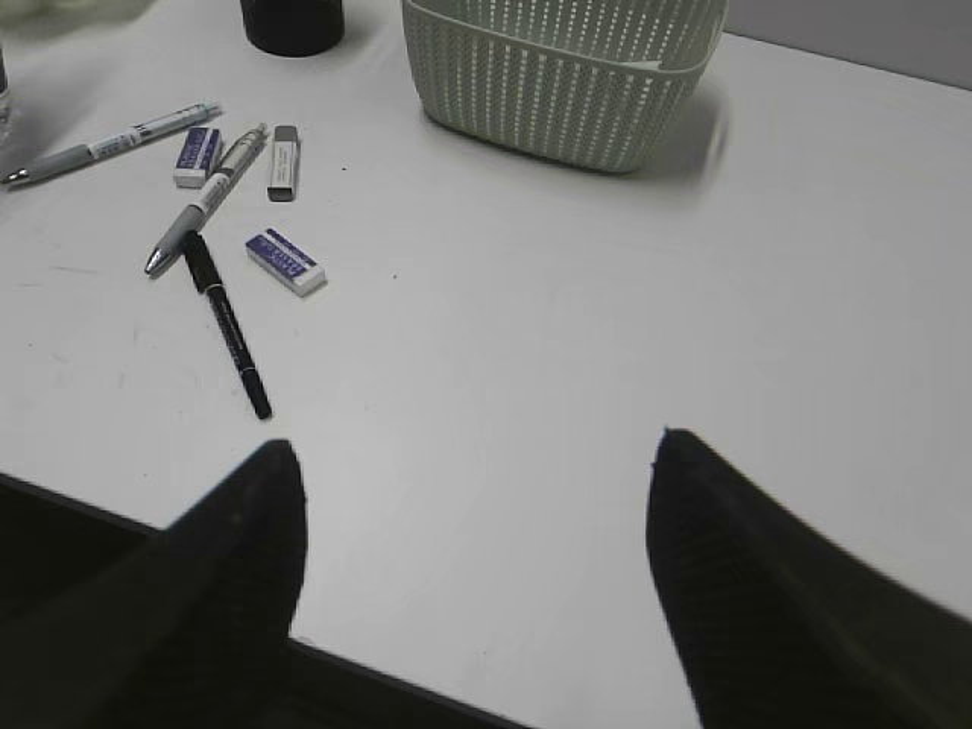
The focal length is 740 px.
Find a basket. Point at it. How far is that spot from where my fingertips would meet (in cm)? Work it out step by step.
Where the fingertips would meet: pixel (482, 492), depth ≈ 12.1 cm
Basket: pixel (553, 69), depth ≈ 45.2 cm
Ahead = object depth − fingertip depth = 45.2 − 12.1 = 33.1 cm
Right of the fingertips ≈ 4.0 cm
Down from the fingertips ≈ -18.7 cm
Total distance = √(ahead² + right² + down²) = √(33.1² + 4.0² + (-18.7)²) = 38.2 cm
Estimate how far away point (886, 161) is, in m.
0.543
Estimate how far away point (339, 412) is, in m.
0.381
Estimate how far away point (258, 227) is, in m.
0.458
